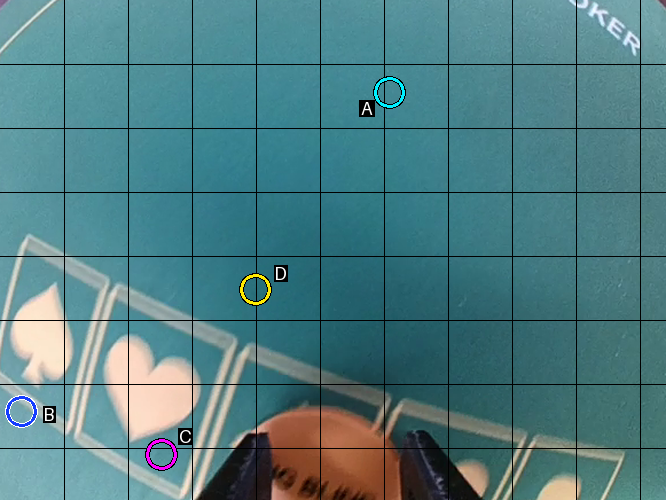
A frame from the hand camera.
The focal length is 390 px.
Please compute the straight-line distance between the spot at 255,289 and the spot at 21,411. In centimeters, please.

10.5

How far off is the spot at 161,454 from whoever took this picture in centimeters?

10.0

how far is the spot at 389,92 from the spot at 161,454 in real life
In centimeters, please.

13.1

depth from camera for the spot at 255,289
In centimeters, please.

10.5

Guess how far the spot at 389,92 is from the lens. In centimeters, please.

11.0

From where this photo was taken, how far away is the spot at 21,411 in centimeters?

10.2

